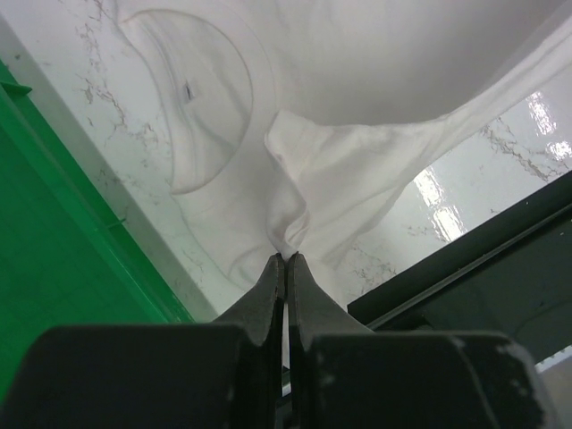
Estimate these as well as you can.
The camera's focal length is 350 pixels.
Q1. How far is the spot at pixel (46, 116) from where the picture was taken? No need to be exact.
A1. about 29 centimeters

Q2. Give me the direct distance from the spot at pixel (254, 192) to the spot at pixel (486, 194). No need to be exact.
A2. about 21 centimeters

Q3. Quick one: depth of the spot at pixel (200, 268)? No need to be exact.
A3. about 32 centimeters

